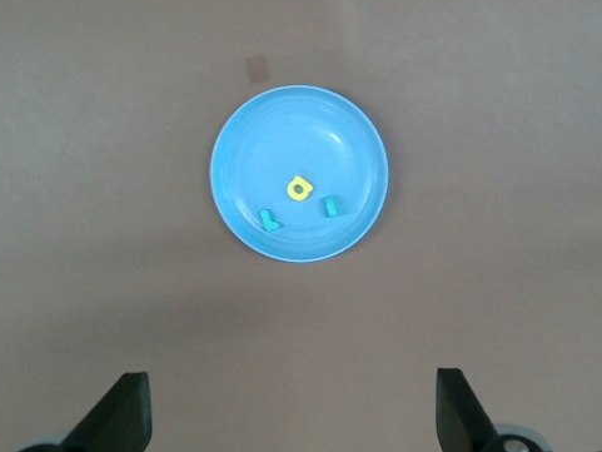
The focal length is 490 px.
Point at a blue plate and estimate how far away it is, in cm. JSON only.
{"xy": [299, 173], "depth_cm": 55.7}
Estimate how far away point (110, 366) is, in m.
0.59
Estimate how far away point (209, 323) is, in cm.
58.5
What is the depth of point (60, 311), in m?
0.58
